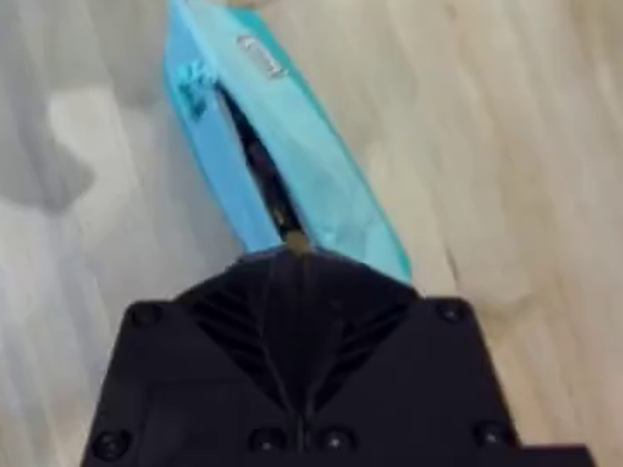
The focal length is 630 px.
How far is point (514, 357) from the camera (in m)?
0.414
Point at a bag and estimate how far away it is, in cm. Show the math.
Position in the image: (305, 159)
Edges: (209, 186), (327, 118)
Apparent size = √((327 − 209)² + (186 − 118)²) = 136 px
Real size ≈ 8.3 cm
Distance from the camera = focal length × real size / apparent size = 630 × 8.3 / 136 = 38.4 cm
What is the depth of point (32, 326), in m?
0.411
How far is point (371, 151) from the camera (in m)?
0.425
